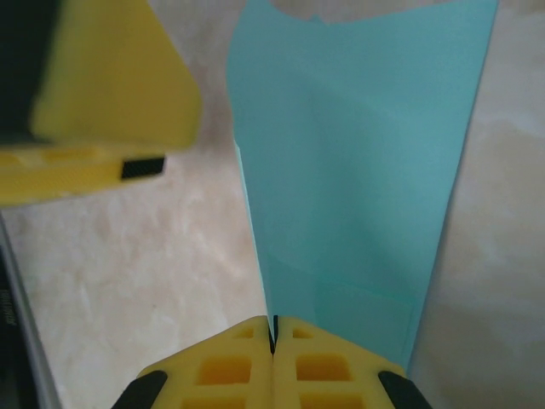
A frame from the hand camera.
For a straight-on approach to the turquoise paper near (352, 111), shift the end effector three centimetres to the right and five centimetres up.
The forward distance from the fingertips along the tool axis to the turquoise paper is six centimetres.
